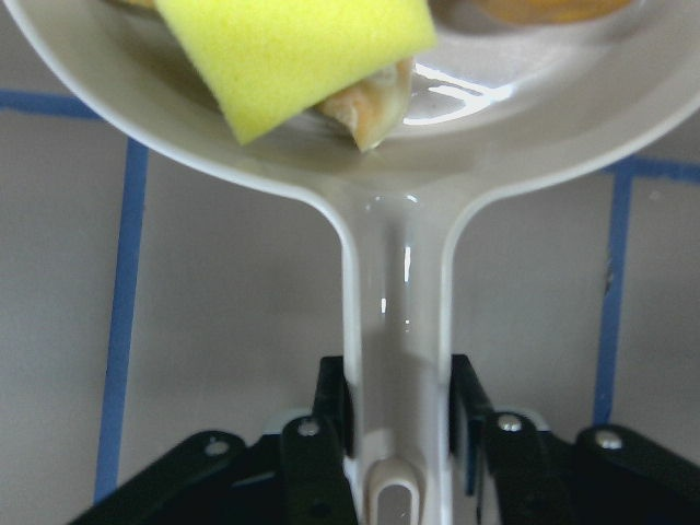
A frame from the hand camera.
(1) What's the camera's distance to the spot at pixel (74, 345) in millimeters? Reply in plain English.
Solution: Close to 236 mm.
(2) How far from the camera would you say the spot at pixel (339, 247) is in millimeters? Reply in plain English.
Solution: Approximately 243 mm.
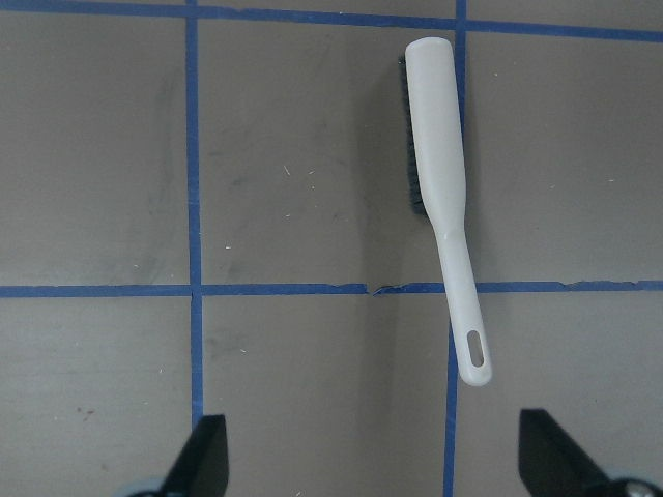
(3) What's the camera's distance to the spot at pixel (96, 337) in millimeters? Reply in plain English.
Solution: Close to 421 mm.
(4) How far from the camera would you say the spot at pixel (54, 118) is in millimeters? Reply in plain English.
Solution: Approximately 400 mm.
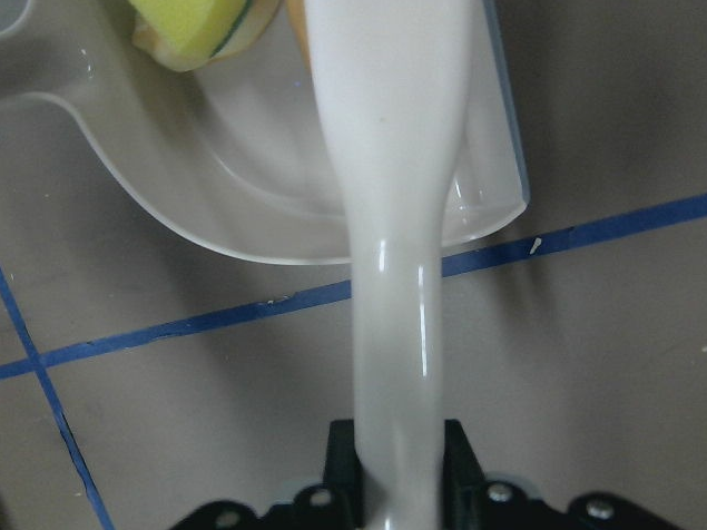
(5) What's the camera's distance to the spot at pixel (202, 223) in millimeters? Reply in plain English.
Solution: Close to 237 mm.
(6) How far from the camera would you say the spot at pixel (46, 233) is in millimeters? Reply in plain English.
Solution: Approximately 313 mm.
